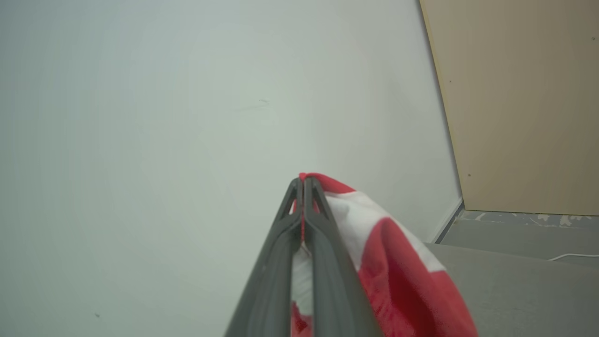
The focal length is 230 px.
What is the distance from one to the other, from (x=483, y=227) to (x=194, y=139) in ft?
4.323

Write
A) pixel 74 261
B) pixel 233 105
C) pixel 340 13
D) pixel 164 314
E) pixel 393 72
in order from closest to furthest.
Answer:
pixel 74 261 < pixel 164 314 < pixel 233 105 < pixel 340 13 < pixel 393 72

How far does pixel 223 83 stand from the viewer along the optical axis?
525mm

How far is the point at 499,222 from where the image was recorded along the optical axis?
3.533 feet

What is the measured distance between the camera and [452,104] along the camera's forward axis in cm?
108.3

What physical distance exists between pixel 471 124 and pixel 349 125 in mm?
755

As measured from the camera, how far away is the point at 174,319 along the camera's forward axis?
44.0cm

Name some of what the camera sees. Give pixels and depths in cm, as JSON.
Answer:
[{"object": "beige panel", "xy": [524, 103], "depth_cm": 90.0}]

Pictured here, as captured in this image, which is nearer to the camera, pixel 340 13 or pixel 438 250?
pixel 438 250

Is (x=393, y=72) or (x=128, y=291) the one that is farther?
(x=393, y=72)

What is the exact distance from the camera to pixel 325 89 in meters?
0.713

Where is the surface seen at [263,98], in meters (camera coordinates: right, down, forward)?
(-0.094, -0.207, 0.586)

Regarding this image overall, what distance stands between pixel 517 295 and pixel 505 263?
10.2cm

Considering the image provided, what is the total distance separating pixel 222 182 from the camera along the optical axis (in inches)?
20.66

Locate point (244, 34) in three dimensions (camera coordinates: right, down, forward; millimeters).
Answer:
(-137, -354, 549)

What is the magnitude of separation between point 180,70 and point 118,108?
144 millimetres

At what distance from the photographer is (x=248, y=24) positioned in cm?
55.3

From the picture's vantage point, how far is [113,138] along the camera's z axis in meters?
0.408
